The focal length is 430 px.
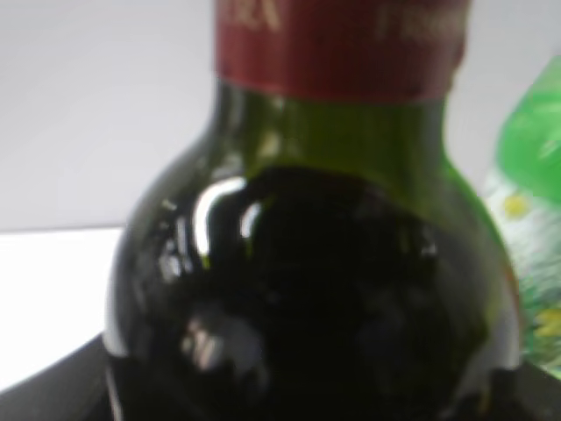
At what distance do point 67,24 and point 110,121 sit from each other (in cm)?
7.5

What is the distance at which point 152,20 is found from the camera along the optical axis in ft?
1.080

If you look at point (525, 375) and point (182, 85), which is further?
point (182, 85)

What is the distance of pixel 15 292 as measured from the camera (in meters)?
0.298

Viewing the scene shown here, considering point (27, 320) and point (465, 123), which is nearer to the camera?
point (27, 320)

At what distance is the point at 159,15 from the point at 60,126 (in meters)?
0.120

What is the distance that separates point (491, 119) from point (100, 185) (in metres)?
0.343

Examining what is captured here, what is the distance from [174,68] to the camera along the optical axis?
1.129 ft

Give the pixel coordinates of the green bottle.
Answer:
(535,175)

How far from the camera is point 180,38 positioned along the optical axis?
1.103 feet

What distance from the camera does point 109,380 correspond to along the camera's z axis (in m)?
0.074

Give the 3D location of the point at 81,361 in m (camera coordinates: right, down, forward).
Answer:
(-0.037, 0.030, 0.079)

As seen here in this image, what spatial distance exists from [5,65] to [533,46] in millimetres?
419

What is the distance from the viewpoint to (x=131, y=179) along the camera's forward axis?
1.217 feet

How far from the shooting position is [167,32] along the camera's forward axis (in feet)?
1.095

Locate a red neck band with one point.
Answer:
[337,45]

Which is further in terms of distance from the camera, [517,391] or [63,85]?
[63,85]

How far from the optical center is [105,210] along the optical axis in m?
0.377

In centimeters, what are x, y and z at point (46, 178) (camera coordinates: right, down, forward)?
(-19.6, -1.5, 35.9)
